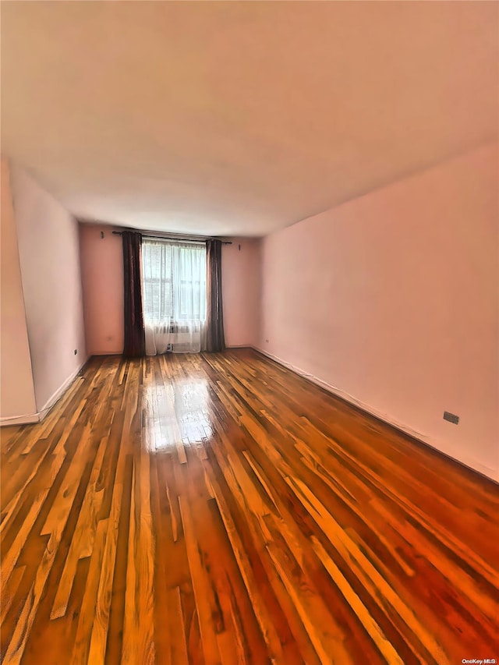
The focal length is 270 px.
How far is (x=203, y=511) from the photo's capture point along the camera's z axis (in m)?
1.61

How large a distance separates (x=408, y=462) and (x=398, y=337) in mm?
1097

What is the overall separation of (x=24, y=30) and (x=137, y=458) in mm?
2412

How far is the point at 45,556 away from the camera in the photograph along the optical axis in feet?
4.33

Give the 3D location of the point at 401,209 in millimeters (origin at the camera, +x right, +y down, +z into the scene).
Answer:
(1394, -1127, 2467)

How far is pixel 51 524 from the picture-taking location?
1501 mm

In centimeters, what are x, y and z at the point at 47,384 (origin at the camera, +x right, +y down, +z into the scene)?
(-213, 55, 285)

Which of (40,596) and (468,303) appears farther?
(468,303)

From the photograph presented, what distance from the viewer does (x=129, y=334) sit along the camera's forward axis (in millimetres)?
4875

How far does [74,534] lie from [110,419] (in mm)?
1363

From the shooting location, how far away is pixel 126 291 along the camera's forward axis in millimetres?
4828

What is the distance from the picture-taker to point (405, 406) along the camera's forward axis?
2521 mm

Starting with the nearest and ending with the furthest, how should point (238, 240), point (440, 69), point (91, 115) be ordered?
point (440, 69) < point (91, 115) < point (238, 240)

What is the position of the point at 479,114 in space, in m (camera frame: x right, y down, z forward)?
(1.32, -1.25, 1.55)

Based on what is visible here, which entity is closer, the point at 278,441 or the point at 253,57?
the point at 253,57

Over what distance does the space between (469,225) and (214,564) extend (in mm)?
2703

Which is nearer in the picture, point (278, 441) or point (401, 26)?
point (401, 26)

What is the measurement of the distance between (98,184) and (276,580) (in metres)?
3.37

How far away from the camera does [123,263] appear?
188 inches

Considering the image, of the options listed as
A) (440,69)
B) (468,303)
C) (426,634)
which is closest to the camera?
(426,634)

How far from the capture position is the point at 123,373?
412 cm

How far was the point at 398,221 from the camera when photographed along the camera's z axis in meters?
2.51

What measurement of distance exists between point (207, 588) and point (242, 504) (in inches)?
19.4
